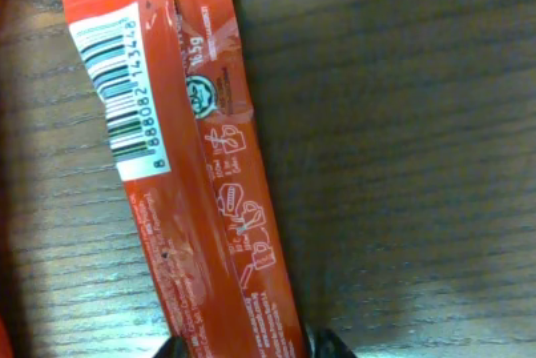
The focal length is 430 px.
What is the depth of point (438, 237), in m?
0.089
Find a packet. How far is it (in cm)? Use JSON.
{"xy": [120, 5], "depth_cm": 8.3}
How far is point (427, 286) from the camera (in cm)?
9.2
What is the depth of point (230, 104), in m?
0.086
